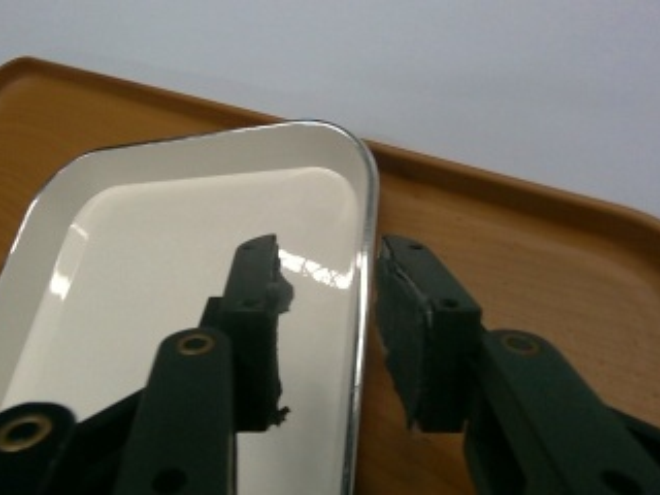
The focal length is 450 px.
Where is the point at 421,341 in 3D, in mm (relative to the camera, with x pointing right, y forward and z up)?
(15, 75, -15)

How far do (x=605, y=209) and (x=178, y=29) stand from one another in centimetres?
22.9

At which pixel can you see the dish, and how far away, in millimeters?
(166,256), 172 millimeters

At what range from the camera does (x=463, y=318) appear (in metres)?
0.074

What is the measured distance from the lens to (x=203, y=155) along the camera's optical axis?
0.591 feet

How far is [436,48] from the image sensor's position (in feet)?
0.587

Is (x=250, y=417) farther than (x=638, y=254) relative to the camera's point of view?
No

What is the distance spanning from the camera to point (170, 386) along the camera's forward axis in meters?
0.059

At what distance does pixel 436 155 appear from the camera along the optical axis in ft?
0.518

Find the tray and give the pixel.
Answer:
(522, 236)

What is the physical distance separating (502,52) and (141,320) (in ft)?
0.544

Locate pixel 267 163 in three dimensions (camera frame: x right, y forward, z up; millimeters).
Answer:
(-25, 174, 33)

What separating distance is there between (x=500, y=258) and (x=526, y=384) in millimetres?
75

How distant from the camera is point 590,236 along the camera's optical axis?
126 millimetres

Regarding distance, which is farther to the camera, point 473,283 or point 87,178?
point 87,178

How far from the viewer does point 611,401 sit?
112 millimetres

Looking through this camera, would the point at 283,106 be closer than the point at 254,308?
No

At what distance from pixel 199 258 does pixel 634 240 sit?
5.31 inches

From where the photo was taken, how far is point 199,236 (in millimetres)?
172
